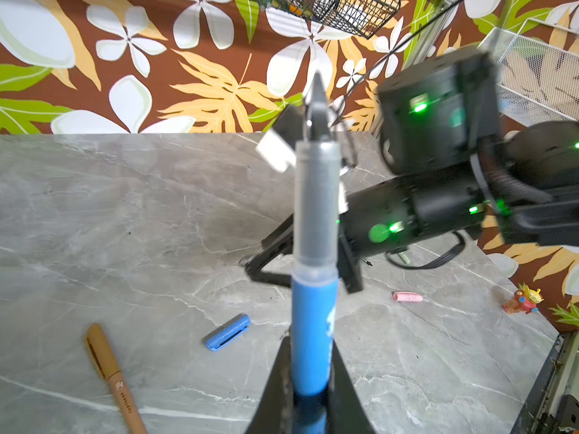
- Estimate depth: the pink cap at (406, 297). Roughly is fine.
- 43 cm
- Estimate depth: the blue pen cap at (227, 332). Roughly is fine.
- 32 cm
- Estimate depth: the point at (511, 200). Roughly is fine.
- 15 cm
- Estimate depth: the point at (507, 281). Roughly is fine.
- 55 cm
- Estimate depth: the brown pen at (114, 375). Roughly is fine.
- 26 cm
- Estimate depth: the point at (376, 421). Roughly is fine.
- 31 cm
